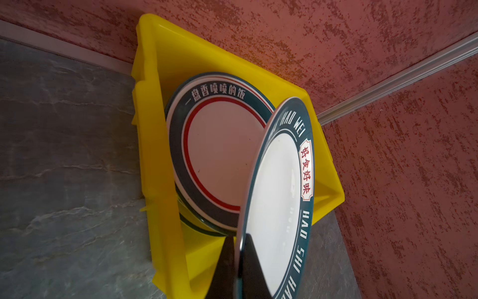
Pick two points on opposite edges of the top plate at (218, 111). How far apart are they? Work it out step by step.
Real span ≈ 17.0 cm
Opposite edges: (189, 208), (230, 75)
Span in pixels = sqrt((230 - 189)^2 + (208 - 75)^2) = 139 px
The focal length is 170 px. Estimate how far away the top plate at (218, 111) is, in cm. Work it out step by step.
Distance from the camera = focal length * real span / span in pixels = 170 * 17.0 / 139 = 20.8 cm
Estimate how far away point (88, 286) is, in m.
0.150
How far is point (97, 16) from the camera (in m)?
0.196
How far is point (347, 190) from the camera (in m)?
0.573
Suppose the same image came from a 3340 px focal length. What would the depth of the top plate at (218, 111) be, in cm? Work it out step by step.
Distance from the camera = focal length * real span / span in pixels = 3340 * 17.0 / 139 = 408.5 cm
